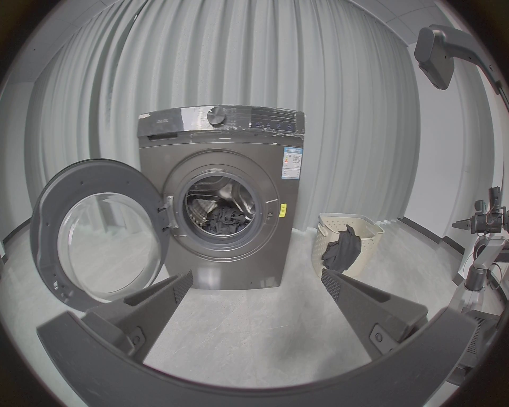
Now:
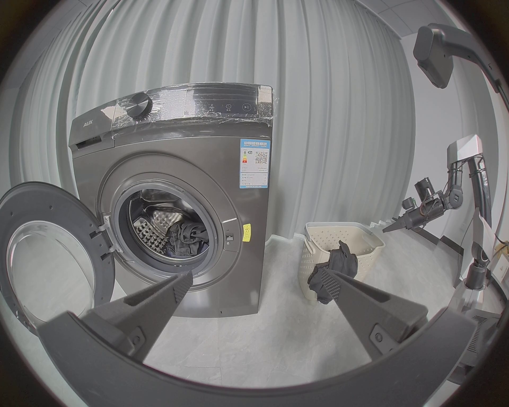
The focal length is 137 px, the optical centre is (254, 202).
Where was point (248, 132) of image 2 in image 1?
[289, 142]
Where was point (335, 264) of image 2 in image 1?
[343, 241]
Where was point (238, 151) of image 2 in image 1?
[282, 154]
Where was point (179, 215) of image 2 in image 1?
[216, 203]
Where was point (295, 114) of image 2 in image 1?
[311, 122]
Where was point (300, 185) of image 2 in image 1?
[314, 183]
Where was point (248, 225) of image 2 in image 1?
[284, 204]
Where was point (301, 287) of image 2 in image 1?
[314, 268]
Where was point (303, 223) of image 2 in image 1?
[317, 214]
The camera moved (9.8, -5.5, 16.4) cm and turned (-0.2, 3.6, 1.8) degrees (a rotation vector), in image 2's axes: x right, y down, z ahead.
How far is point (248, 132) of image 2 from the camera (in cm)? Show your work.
Same point in image 1: (289, 142)
Lens distortion: too large to triangulate
Depth ≈ 27.5 cm
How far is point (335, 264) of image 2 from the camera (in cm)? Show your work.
Same point in image 1: (343, 241)
Lens distortion: too large to triangulate
Depth ≈ 44.4 cm
